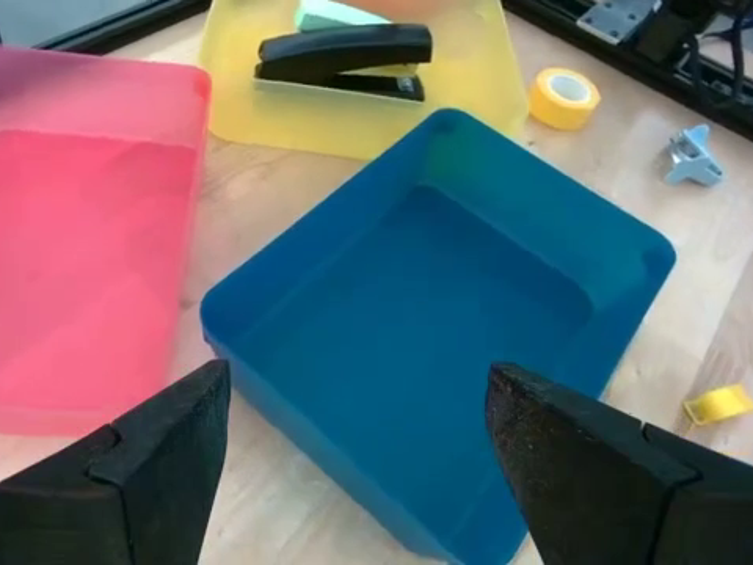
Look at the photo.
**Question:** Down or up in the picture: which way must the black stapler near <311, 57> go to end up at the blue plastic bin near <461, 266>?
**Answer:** down

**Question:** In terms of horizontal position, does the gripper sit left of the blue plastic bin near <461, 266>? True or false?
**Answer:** true

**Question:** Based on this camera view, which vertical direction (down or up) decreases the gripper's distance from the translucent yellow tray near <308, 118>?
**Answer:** up

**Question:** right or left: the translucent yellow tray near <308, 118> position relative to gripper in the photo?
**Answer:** left

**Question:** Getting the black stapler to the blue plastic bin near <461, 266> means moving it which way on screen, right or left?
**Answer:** right

